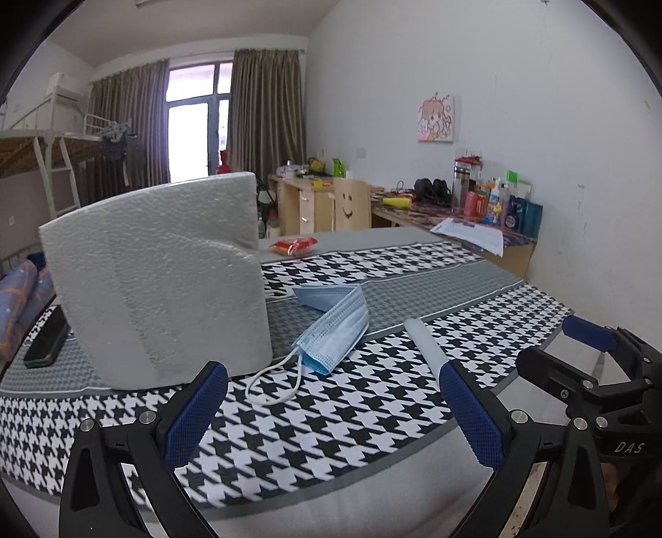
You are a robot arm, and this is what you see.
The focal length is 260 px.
the surface at x=396, y=183 to the surface at x=447, y=146 straight line: 54.1cm
depth of the surface at x=209, y=104: 260.4cm
nearer the camera, the surface at x=523, y=200 or the surface at x=451, y=358: the surface at x=451, y=358
measured depth of the surface at x=447, y=146: 116.9cm
the surface at x=458, y=118 camera depth: 102.5cm
the surface at x=346, y=232 range from camera: 60.7cm
